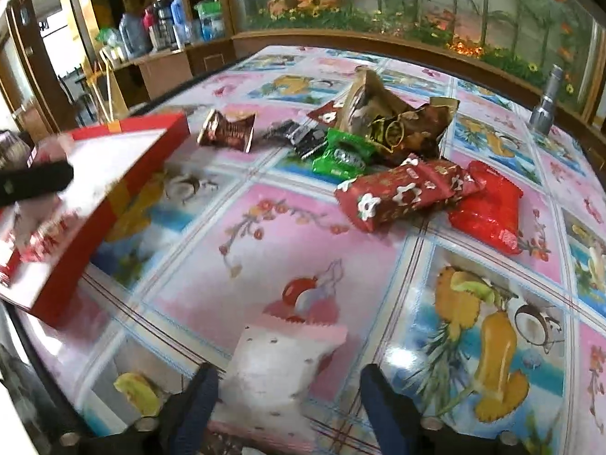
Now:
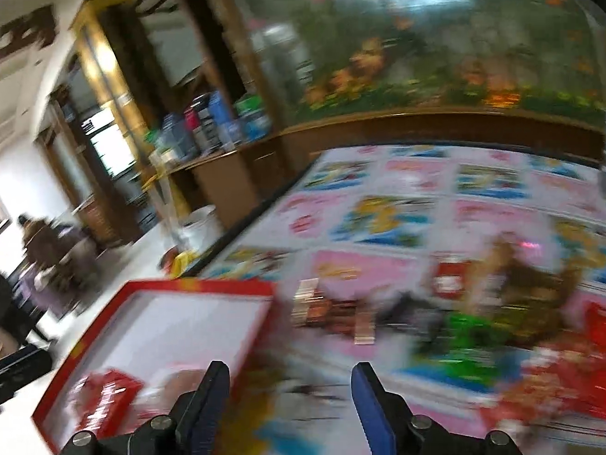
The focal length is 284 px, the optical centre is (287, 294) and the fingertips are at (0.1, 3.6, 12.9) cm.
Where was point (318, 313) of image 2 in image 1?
[216, 132]
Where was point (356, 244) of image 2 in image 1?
[264, 100]
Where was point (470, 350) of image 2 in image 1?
[335, 150]
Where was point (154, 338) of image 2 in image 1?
[78, 169]
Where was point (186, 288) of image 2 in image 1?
[109, 131]
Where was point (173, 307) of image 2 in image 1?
[97, 147]
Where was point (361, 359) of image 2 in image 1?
[243, 160]
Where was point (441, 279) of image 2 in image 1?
[328, 114]
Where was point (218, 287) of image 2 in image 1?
[136, 125]
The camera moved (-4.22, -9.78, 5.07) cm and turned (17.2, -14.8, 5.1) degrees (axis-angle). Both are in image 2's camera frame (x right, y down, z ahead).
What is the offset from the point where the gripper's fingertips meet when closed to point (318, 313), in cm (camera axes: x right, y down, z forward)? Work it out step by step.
Match in image 1: (216, 132)
Lens distortion: too large to triangulate
Depth: about 25.6 cm
Right of the camera = (x - centre x) * depth / focal length = (318 - 287) * 25.6 / 284 = 2.8 cm
Down from the camera = (y - centre y) * depth / focal length = (313 - 294) * 25.6 / 284 = 1.7 cm
Offset = (right, down, depth) - fingertips = (2.8, 1.7, 25.6) - (0.1, 3.6, 12.9) = (2.7, -1.9, 12.7) cm
Would the fingertips close on that exact spot? no
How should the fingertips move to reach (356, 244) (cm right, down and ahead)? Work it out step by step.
Match in image 1: (264, 100)
Lens distortion: too large to triangulate
Depth: about 33.2 cm
Right of the camera: about 8.3 cm
Down from the camera: about -6.0 cm
Offset = (right, down, depth) - fingertips = (8.3, -6.0, 33.2) - (0.1, 3.6, 12.9) = (8.2, -9.6, 20.3) cm
Would the fingertips close on that exact spot? no
